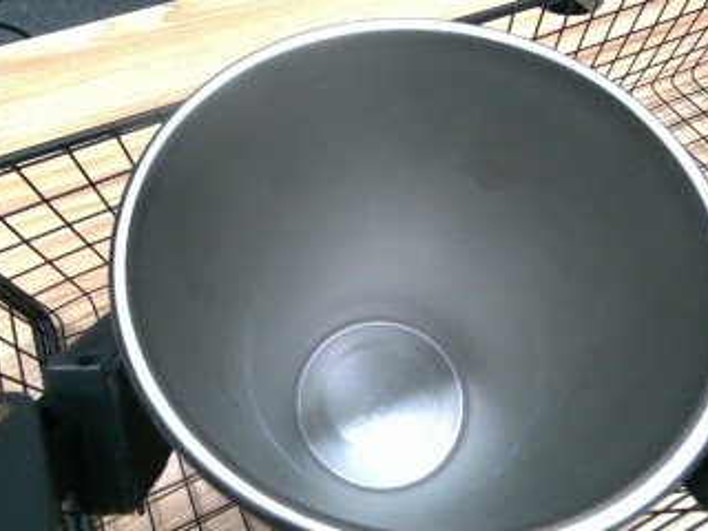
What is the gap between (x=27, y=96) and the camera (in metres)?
0.237

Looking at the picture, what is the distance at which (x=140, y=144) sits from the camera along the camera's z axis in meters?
0.222

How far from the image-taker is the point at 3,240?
19.7 centimetres

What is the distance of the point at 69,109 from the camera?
0.233 metres

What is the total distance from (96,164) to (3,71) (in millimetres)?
88

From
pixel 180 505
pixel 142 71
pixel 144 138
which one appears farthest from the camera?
pixel 142 71

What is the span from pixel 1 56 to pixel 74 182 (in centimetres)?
10.3

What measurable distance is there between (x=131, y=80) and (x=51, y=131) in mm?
46

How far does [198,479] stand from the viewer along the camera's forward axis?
0.153 m

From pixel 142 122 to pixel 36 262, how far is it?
10.2 cm

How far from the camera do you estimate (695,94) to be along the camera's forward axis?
240 millimetres

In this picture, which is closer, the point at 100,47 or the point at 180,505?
the point at 180,505

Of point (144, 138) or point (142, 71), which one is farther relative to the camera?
point (142, 71)

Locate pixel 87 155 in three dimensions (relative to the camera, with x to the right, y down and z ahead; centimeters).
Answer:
(-12.3, -5.0, 22.0)

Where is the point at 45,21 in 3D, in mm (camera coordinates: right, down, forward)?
(-823, -652, 1271)

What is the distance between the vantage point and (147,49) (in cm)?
25.5

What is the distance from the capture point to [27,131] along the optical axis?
22.6 centimetres
